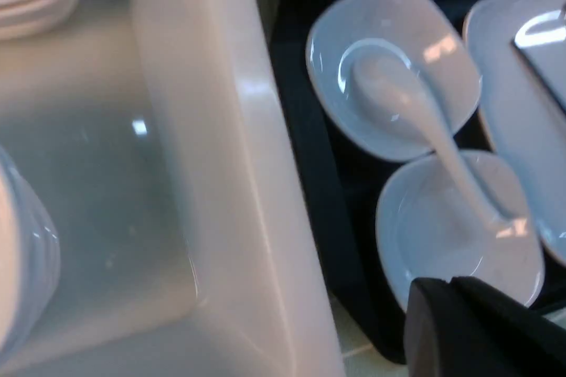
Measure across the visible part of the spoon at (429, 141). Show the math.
Actual span ≈ 16.7 cm
Opposite edges: (366, 54), (500, 237)
Apparent span = √((500 - 366)² + (237 - 54)²) = 227 px
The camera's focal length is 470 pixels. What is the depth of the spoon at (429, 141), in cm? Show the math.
Distance = focal length · actual span / apparent span = 470 · 16.7 / 227 = 34.6 cm
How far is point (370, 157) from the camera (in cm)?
33.6
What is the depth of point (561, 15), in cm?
40.2
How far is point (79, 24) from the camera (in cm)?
30.2
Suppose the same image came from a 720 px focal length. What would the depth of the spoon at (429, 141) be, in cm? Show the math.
Distance = focal length · actual span / apparent span = 720 · 16.7 / 227 = 53.0 cm
